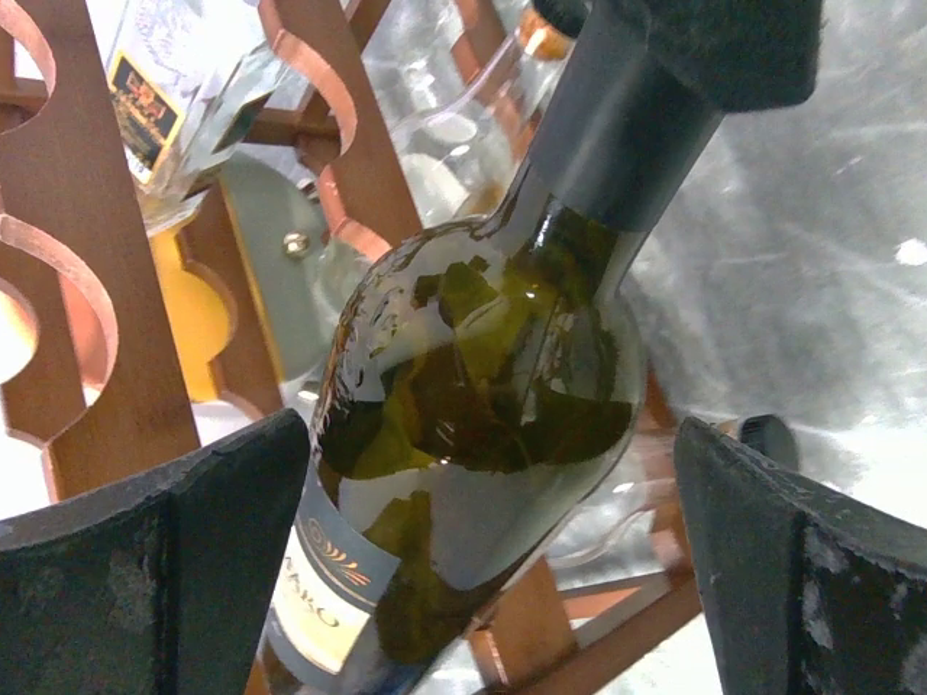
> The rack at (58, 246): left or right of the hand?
Hmm, left.
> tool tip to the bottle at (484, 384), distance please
I'd put it at 3.4 centimetres.
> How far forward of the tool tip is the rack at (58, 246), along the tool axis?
About 6.0 centimetres, forward only.
